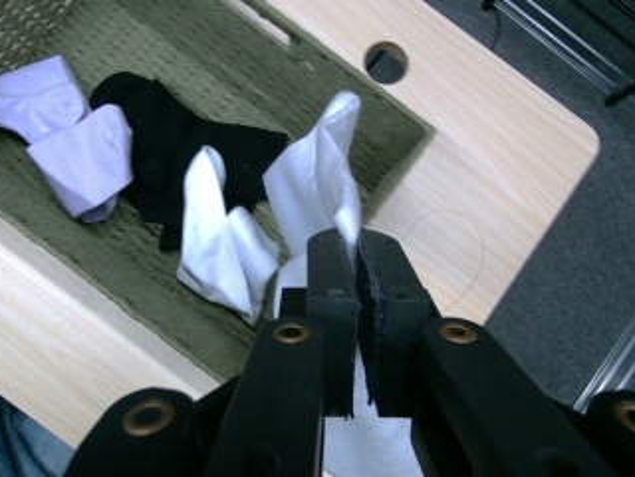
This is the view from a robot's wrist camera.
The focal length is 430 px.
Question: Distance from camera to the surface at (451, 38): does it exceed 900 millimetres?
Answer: No

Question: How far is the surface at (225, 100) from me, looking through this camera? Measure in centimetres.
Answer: 45.0 centimetres

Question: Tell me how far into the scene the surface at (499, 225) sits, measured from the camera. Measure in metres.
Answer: 0.467 metres

